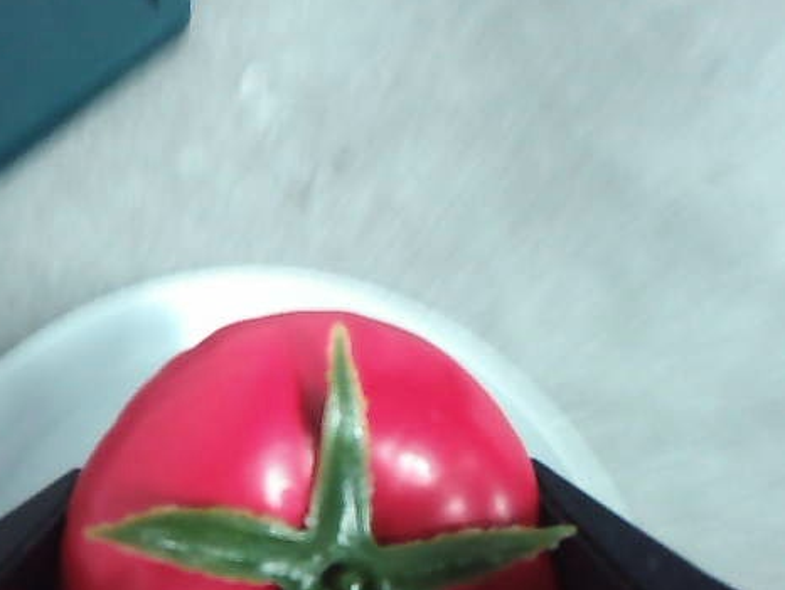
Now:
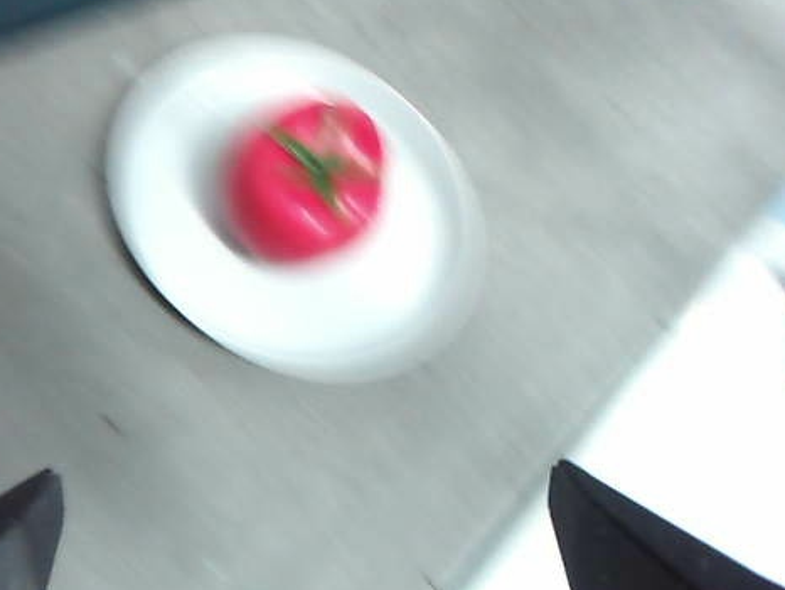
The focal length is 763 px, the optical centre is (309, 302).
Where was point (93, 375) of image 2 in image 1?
out of view
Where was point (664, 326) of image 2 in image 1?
out of view
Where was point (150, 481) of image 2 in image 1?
out of view
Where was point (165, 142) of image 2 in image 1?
out of view
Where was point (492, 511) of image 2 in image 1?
out of view
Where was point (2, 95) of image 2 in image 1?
out of view
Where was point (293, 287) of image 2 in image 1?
out of view
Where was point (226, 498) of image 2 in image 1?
out of view
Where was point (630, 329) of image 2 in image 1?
out of view
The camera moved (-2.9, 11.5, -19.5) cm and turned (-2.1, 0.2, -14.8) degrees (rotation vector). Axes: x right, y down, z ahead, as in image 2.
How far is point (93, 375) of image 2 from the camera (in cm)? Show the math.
In image 1: out of view, so can't triangulate
Estimated depth: about 32.4 cm
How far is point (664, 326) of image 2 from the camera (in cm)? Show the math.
In image 1: out of view, so can't triangulate
Estimated depth: about 45.4 cm
